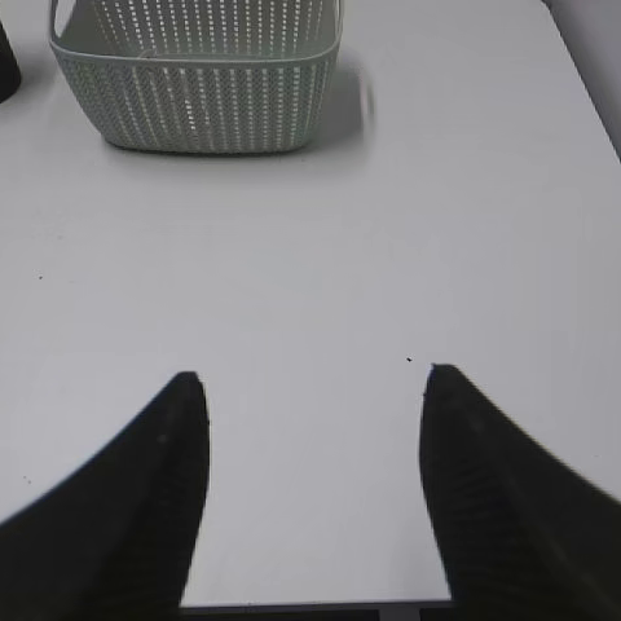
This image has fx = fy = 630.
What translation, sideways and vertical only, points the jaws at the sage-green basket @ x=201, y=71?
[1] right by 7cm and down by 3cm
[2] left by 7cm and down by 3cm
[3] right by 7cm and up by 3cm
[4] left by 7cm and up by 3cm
[4]
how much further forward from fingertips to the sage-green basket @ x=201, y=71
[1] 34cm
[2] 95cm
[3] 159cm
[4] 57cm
[1]
